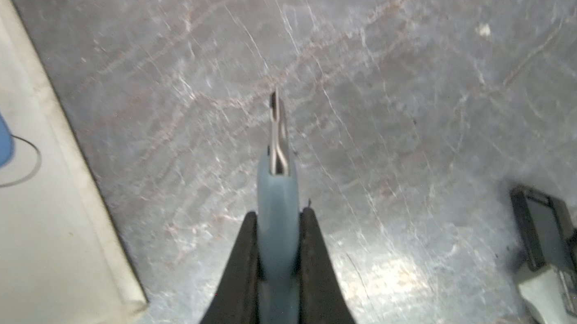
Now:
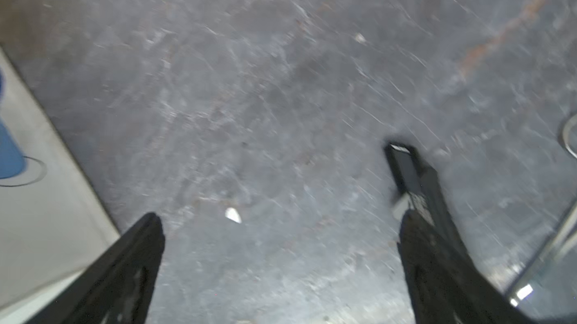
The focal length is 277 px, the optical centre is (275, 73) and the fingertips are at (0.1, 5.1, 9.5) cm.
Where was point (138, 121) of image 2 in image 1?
[141, 97]
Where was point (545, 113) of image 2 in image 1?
out of view
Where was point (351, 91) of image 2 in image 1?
[463, 104]
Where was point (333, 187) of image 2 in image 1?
[423, 233]
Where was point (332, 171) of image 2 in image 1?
[423, 211]
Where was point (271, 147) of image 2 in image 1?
[334, 163]
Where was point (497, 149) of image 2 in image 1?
out of view
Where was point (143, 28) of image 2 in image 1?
out of view
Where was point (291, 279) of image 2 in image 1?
out of view
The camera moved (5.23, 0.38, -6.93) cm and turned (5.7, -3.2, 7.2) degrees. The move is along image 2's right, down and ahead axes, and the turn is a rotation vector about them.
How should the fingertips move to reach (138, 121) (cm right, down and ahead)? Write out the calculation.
In image 1: (141, 97)
Lens distortion: small
Corrected for the turn = (141, 97) rotated by (-5.7, 3.2, -7.2) degrees = (163, 140)
Disparity in x = 163 − 138 = 25 px
Pixels from centre = 163 − 275 = -112 px
Depth = (focal length × move right − pixels from centre × move ahead) ÷ disparity = (277 × 5.23 − (-112) × (-6.93)) ÷ 25 = (1448.71 − 776.16) ÷ 25 = 672.55 ÷ 25 = 26.9 cm
Right of the camera ≈ -13.4 cm
Down from the camera ≈ 4.4 cm
From the fingertips = (right, down, depth) − fingertips = (-13.4, 4.4, 26.9) − (0.1, 5.1, 9.5) = (-13.5, -0.7, 17.4) cm
Between the fingers? no
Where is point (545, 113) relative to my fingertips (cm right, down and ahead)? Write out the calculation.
In image 1: out of view, so can't triangulate
Estimated depth ≈ 17.0 cm
Right of the camera ≈ 16.7 cm
Down from the camera ≈ 2.3 cm
From the fingertips = (right, down, depth) − fingertips = (16.7, 2.3, 17.0) − (0.1, 5.1, 9.5) = (16.6, -2.8, 7.5) cm
Between the fingers? no
